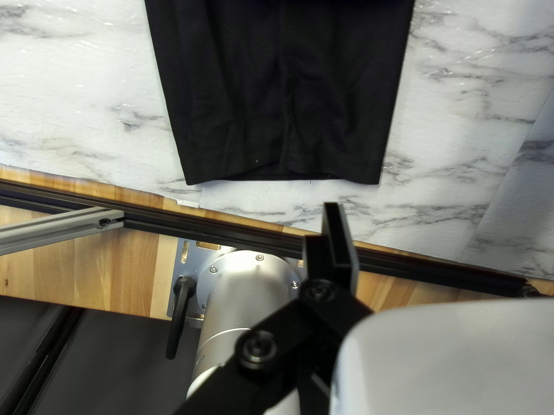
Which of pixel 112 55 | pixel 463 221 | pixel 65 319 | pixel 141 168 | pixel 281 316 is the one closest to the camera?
pixel 281 316

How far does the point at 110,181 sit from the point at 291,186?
7.35 inches

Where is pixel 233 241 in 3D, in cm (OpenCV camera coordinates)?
(-4.8, 3.7, 44.7)

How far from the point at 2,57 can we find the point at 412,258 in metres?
0.46

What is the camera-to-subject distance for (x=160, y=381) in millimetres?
829

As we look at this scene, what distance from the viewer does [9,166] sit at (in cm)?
41.4

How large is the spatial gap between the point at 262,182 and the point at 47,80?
220 mm

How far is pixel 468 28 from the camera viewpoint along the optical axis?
35.8cm

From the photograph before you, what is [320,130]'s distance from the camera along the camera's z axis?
15.49 inches

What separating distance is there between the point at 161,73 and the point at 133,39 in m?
0.04

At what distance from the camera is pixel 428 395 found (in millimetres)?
64

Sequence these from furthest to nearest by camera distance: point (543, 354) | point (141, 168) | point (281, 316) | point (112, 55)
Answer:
point (141, 168) → point (112, 55) → point (281, 316) → point (543, 354)

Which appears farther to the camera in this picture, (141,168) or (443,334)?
(141,168)

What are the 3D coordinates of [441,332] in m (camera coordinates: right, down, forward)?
(0.030, 0.023, 0.073)

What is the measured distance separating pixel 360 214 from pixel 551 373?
0.38 m

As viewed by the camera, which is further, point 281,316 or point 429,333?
point 281,316

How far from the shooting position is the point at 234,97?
37.9 centimetres

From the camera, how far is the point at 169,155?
0.41 m

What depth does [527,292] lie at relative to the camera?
1.585ft

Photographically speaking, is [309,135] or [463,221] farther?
[463,221]

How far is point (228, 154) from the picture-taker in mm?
396

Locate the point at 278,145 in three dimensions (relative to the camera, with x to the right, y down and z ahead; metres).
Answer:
(0.002, -0.061, 0.399)

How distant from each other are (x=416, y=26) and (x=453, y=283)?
29.1 centimetres
